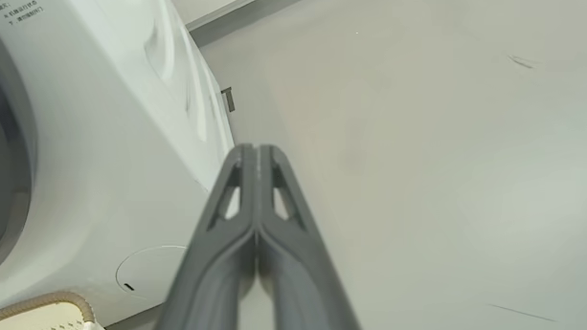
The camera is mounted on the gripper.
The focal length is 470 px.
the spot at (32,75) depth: 34.0 cm
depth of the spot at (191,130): 48.6 cm
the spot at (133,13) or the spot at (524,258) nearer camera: the spot at (133,13)
